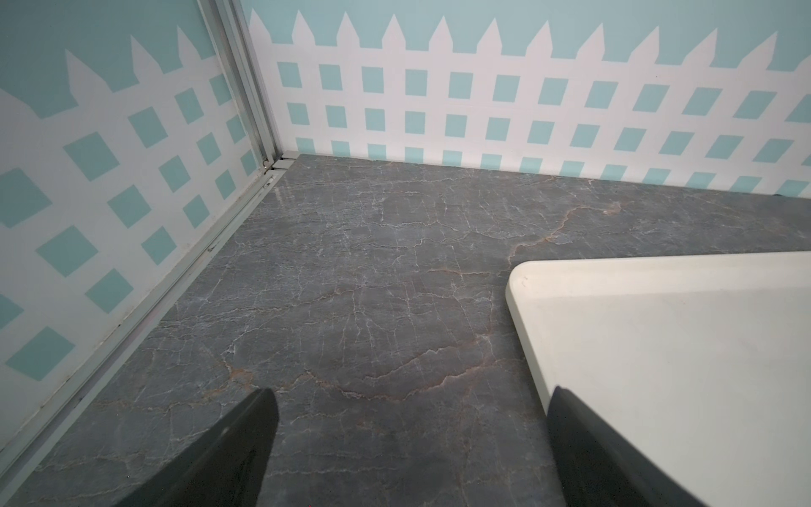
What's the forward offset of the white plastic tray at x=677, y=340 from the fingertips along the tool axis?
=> About 10 cm, forward only.
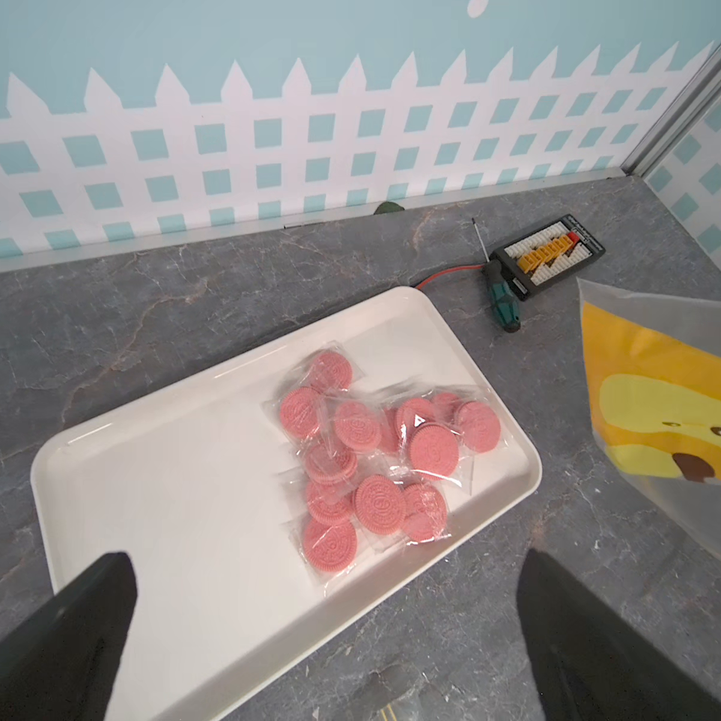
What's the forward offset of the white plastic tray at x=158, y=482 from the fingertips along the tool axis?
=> About 19 cm, forward only.
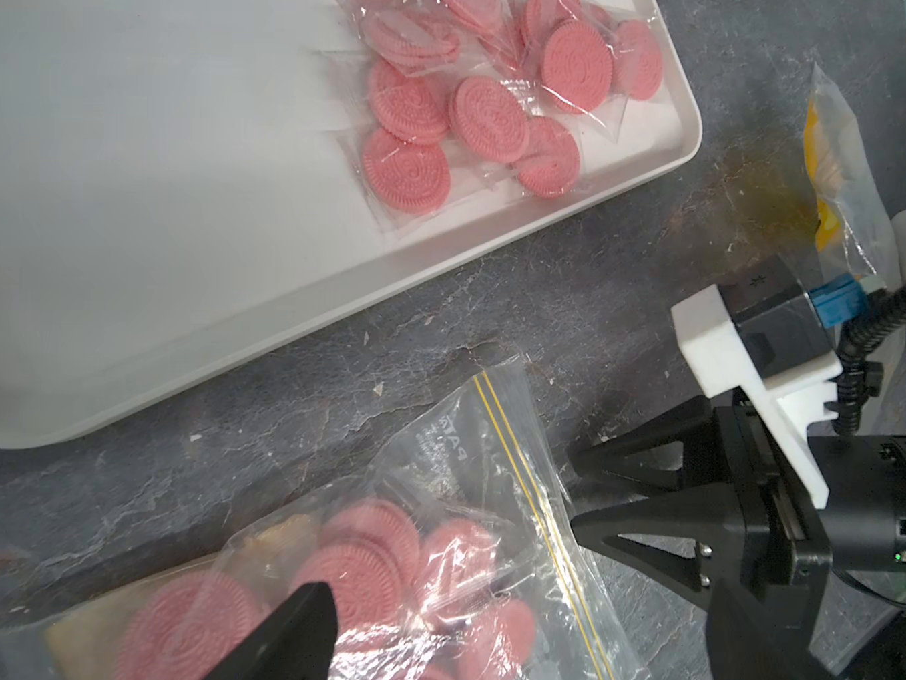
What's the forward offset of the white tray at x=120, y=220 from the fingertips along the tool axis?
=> About 12 cm, forward only.
